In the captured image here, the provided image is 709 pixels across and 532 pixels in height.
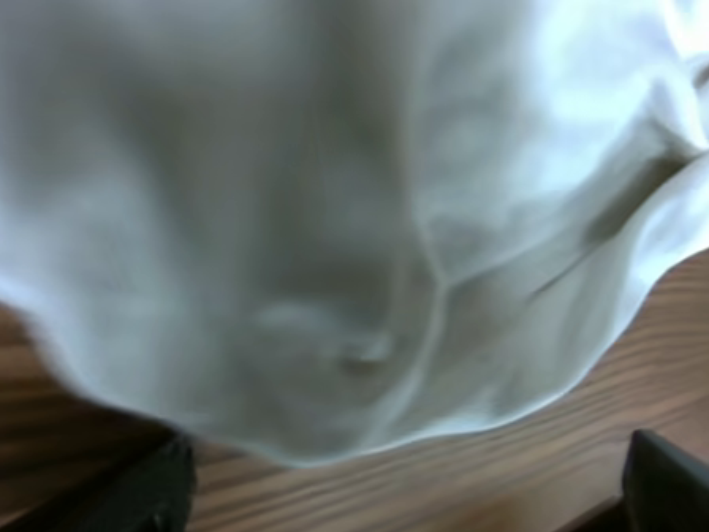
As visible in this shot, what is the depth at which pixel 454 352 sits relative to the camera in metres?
0.131

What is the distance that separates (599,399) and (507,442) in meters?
0.059

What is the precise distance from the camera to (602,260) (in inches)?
5.48

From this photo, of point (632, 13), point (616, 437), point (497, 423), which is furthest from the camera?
point (616, 437)

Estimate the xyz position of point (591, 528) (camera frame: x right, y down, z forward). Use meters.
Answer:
(0.161, 0.179, 0.330)

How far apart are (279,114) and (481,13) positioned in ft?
0.126

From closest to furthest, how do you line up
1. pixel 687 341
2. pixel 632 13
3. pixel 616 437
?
pixel 632 13 → pixel 687 341 → pixel 616 437

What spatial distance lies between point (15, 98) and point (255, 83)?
0.027 metres

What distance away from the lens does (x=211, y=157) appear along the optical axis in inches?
2.96

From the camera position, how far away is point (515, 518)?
0.233 meters

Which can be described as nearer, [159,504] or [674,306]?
[159,504]

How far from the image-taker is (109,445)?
91 mm

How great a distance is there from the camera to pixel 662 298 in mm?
191

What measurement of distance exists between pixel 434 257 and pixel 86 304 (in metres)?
0.063

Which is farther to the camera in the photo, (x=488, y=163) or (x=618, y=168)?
(x=618, y=168)

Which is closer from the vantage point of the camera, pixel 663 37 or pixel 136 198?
pixel 136 198

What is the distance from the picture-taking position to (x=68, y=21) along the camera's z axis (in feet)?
0.196

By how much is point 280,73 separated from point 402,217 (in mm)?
36

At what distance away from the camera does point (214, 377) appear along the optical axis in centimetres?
9.5

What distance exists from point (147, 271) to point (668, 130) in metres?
0.127

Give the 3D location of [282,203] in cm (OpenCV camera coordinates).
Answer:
(-1.1, -1.0, 8.4)

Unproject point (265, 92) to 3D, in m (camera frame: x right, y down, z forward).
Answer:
(-0.012, -0.024, 0.074)

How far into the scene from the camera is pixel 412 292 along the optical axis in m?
0.110
